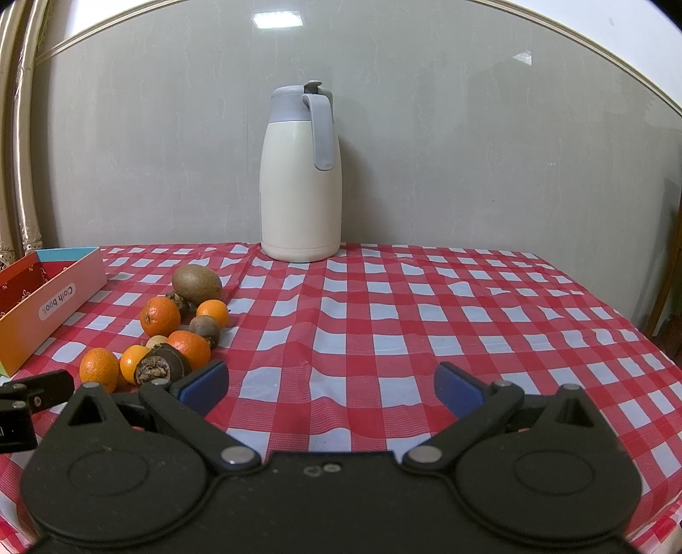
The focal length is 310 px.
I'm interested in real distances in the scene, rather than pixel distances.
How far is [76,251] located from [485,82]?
2.513 ft

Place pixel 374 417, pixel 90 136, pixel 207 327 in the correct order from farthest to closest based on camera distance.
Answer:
pixel 90 136 → pixel 207 327 → pixel 374 417

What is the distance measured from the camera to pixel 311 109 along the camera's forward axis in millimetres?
355

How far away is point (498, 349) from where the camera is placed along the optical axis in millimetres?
279

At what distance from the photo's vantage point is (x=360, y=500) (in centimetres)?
4.5

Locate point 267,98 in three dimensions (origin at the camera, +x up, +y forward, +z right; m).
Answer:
(0.342, 0.489, -0.120)

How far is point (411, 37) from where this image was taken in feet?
1.42

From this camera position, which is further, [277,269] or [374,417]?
[277,269]

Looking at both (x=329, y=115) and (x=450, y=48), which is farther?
(x=450, y=48)

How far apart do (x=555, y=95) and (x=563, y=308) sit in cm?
47.1

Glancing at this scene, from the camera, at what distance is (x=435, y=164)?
53.3 cm

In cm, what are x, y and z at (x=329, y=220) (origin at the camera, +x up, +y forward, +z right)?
(10.1, 46.3, -0.6)

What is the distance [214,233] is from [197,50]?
15.08 inches

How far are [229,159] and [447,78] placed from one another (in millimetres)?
436

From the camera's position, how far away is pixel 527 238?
582mm

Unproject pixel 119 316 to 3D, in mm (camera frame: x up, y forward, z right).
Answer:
(-34, 311, -252)

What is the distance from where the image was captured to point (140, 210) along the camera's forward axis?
0.57 m

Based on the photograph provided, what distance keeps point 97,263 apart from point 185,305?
0.19 metres

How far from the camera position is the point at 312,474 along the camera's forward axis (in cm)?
5.2

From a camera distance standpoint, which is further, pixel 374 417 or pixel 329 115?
pixel 329 115

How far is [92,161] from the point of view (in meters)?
0.52

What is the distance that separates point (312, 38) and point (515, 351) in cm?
58.0

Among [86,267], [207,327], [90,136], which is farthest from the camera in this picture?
[90,136]
